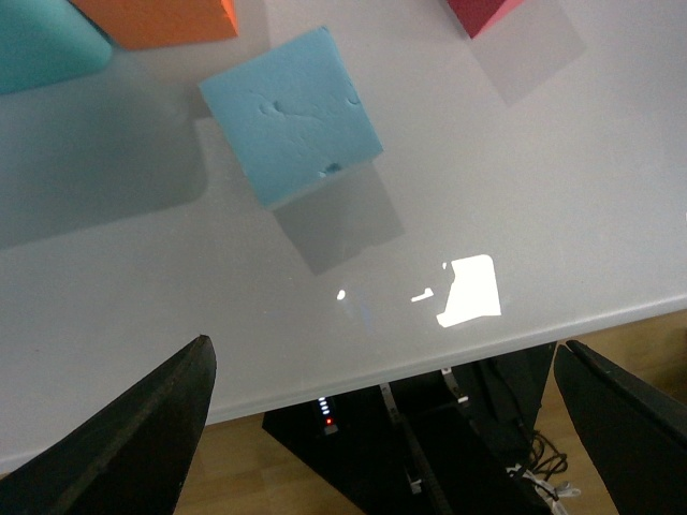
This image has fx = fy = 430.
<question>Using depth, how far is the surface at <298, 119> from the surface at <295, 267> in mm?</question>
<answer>Approx. 96 mm.</answer>
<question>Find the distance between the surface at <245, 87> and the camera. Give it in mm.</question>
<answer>Approx. 179 mm.</answer>
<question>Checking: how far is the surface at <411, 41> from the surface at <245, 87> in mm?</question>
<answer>Approx. 122 mm.</answer>
